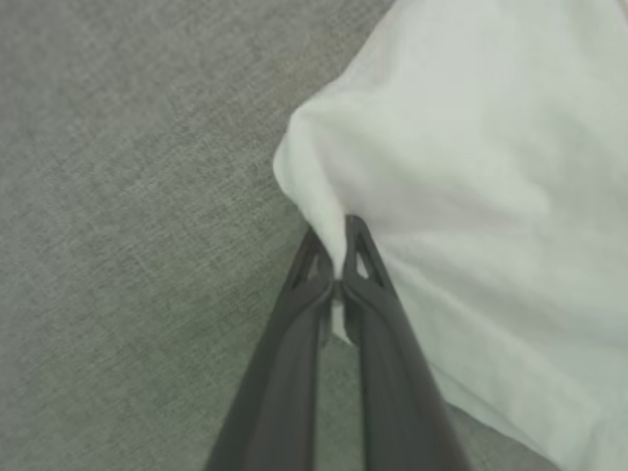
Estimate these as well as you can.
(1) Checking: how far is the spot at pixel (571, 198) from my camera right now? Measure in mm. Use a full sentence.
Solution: Measured from the camera, the spot at pixel (571, 198) is 94 mm away.
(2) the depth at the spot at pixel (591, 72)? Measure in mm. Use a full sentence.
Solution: From where the picture was taken, the spot at pixel (591, 72) is about 88 mm away.
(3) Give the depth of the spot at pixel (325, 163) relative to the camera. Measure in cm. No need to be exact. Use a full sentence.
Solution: The spot at pixel (325, 163) sits 10 cm from the camera.
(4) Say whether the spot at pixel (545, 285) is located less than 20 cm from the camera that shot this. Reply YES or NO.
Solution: YES
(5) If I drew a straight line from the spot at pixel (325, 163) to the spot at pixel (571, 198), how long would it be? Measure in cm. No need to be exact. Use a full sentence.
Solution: The spot at pixel (325, 163) and the spot at pixel (571, 198) are 6 cm apart.
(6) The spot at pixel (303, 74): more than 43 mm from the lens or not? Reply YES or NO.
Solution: YES
